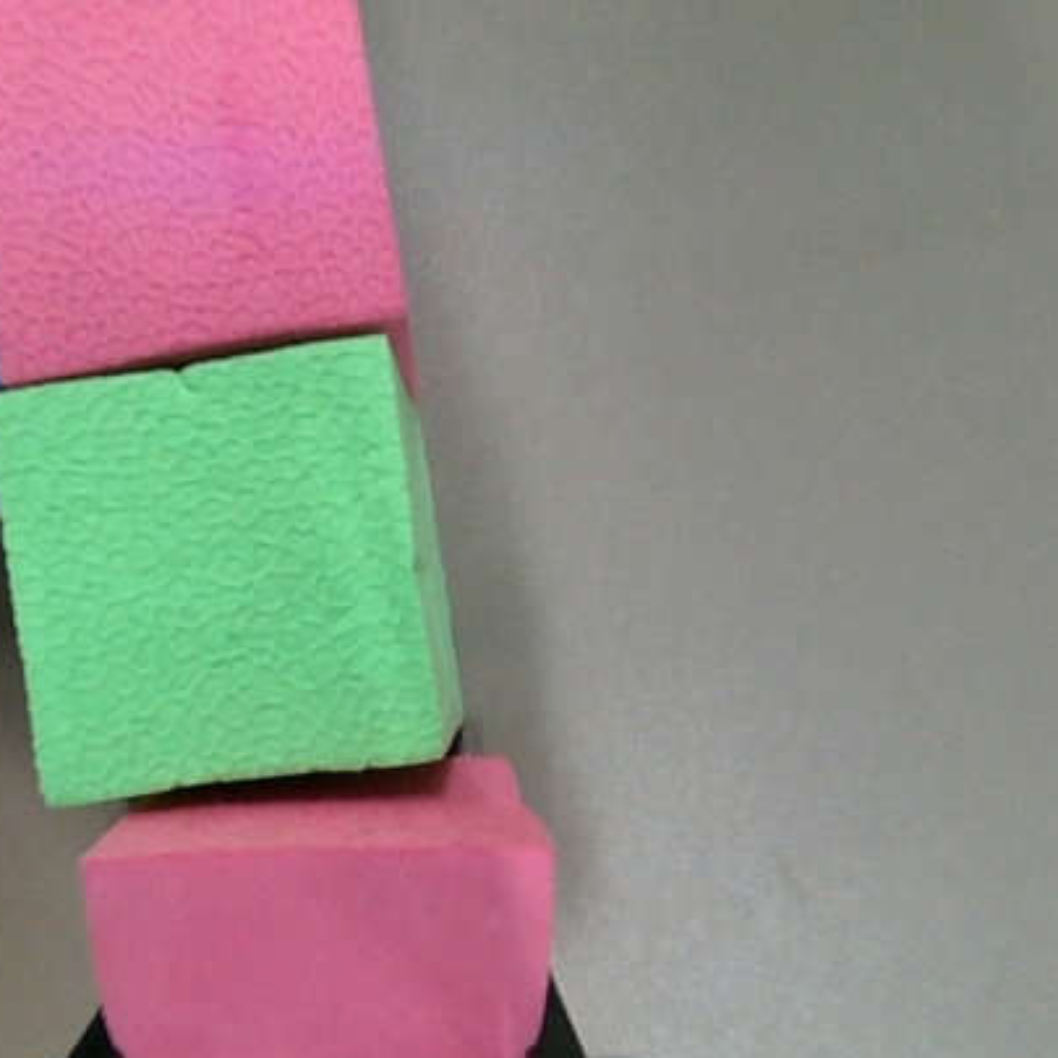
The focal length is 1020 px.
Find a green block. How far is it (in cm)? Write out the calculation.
Pixel: (223, 549)
Edge pixels: (194, 367), (256, 778)
Apparent span = sqrt((256 - 194)^2 + (778 - 367)^2) = 416 px
True span: about 5.8 cm
Distance = focal length * true span / apparent span = 1020 * 5.8 / 416 = 14.2 cm
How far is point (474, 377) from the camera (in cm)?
20.1
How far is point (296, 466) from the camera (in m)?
0.141
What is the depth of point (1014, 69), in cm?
19.7
